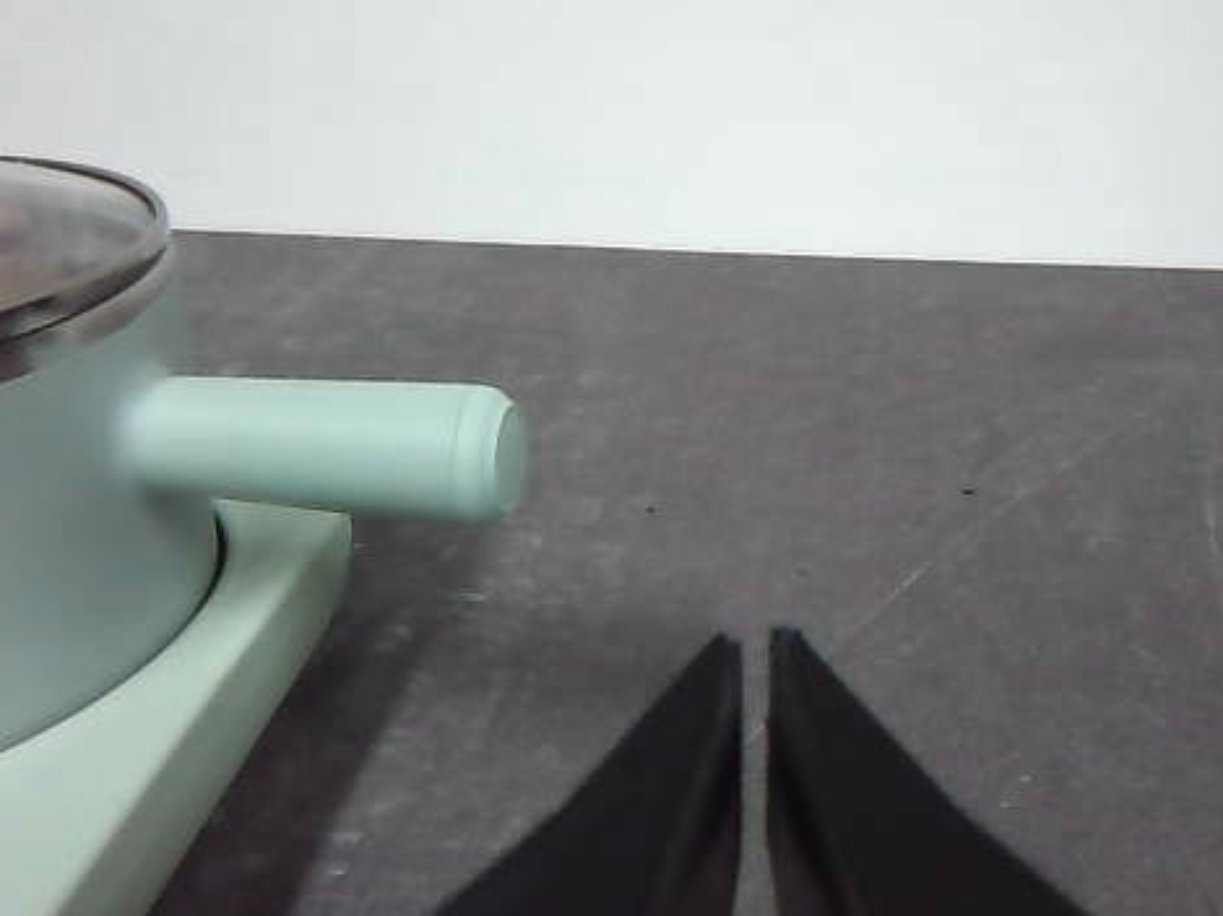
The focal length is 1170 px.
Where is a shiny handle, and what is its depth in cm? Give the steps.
Location: (407, 448)
Opposite edges: (125, 443), (526, 453)
Size in the image = √((526 - 125)² + (453 - 443)²) = 401 px
Physical size ≈ 8.5 cm
Distance from the camera = focal length · physical size / size in the image = 1170 · 8.5 / 401 = 24.8 cm
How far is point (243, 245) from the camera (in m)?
0.716
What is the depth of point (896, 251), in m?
0.732
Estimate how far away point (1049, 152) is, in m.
0.703
